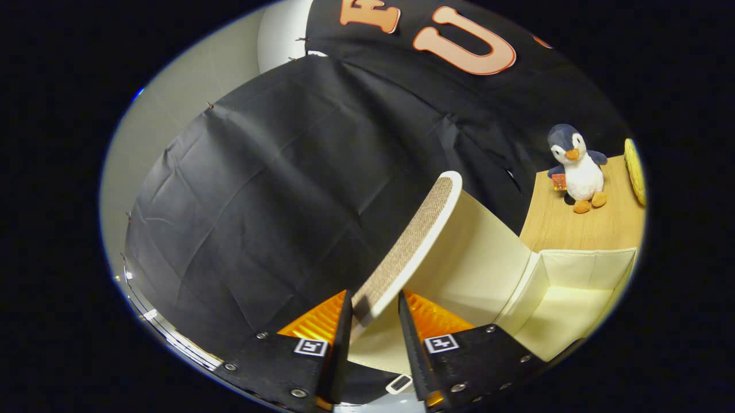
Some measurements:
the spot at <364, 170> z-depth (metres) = 0.631
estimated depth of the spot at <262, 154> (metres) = 0.560
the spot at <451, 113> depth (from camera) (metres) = 0.617
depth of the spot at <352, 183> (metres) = 0.619
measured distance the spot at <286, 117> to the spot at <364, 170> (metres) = 0.405
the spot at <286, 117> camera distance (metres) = 0.585
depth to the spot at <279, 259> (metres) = 0.537
